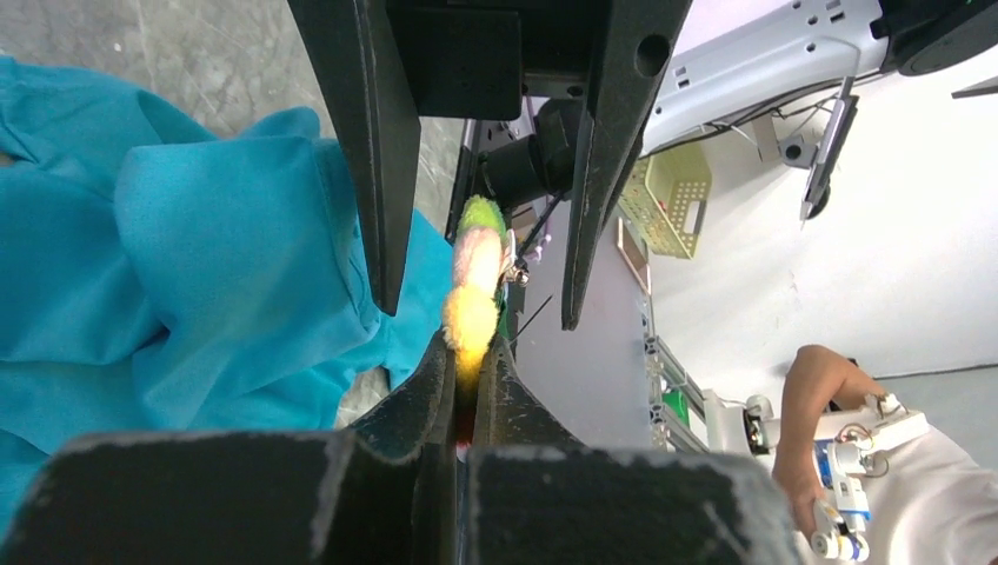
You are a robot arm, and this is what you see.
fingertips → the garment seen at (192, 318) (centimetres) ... 9.2
